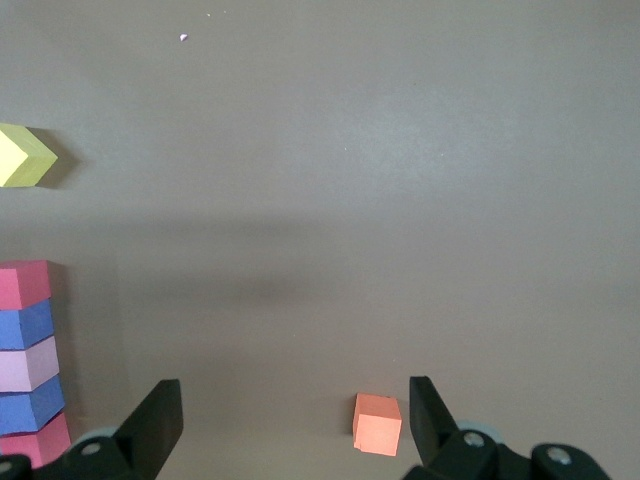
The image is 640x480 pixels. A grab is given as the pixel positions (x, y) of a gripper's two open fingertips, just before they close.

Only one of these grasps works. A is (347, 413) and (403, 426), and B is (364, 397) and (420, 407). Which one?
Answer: A

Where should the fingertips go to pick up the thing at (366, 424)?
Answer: [[347, 415], [402, 428]]

